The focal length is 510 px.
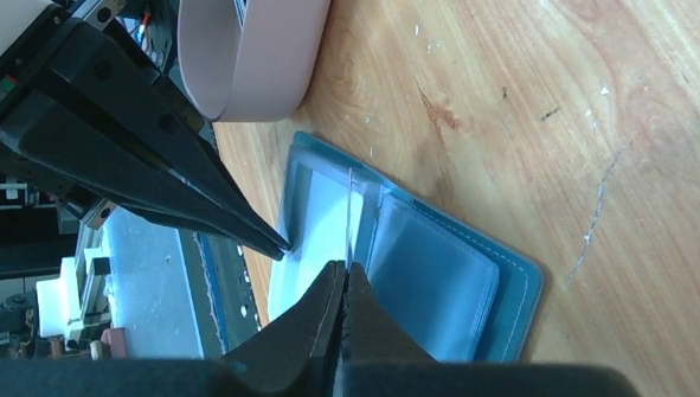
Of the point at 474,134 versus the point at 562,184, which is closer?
the point at 562,184

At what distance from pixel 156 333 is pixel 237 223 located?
0.39 meters

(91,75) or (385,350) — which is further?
(91,75)

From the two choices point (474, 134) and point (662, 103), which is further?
point (474, 134)

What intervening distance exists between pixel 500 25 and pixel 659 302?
0.309 feet

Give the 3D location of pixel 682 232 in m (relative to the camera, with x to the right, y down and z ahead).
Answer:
(0.079, 0.008, 0.118)

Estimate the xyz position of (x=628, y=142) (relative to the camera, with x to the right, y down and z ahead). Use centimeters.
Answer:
(7.2, -1.4, 12.9)

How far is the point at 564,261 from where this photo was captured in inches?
5.72

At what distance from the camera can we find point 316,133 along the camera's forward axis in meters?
0.26

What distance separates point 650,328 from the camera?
125 mm

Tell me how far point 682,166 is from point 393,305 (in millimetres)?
113

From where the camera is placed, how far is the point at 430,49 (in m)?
0.19

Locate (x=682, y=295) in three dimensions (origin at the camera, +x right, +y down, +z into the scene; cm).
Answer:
(8.0, 2.3, 11.9)

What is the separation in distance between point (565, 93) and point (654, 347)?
7.2cm

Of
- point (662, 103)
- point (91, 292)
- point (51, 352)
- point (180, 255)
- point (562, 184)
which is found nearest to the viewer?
point (662, 103)

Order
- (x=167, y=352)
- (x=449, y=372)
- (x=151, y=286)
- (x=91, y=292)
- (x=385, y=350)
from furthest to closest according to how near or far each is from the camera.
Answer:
(x=91, y=292)
(x=151, y=286)
(x=167, y=352)
(x=385, y=350)
(x=449, y=372)

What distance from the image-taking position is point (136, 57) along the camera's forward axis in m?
0.23

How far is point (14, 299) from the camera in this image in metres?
1.01

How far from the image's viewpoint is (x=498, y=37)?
0.533ft

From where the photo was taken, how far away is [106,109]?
192mm

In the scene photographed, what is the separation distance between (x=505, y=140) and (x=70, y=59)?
15.1 centimetres

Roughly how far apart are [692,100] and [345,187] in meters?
0.13

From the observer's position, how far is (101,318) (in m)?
0.95
